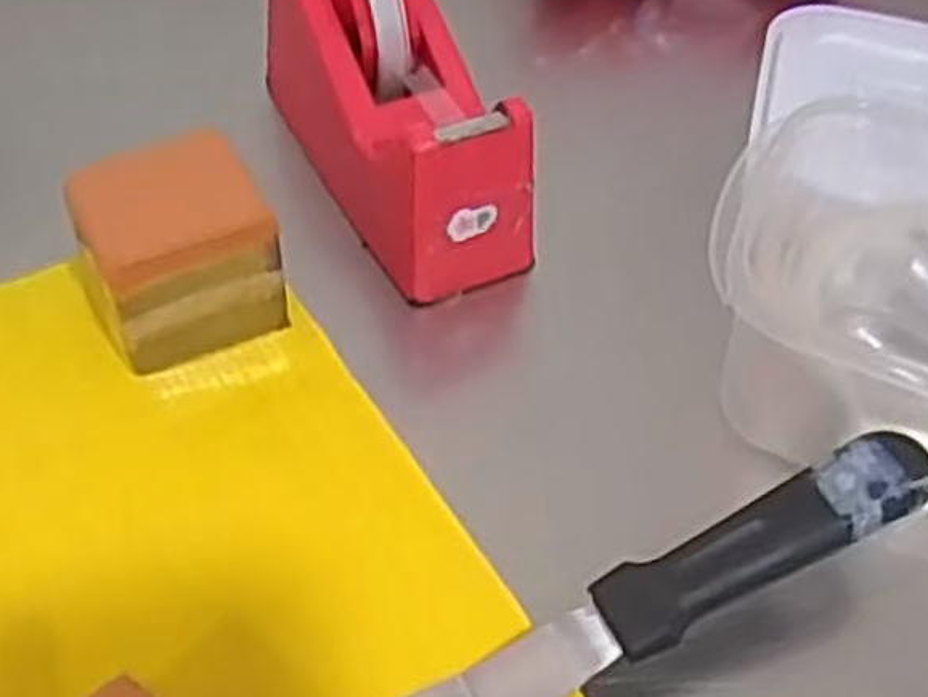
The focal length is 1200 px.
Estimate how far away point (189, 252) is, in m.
0.418
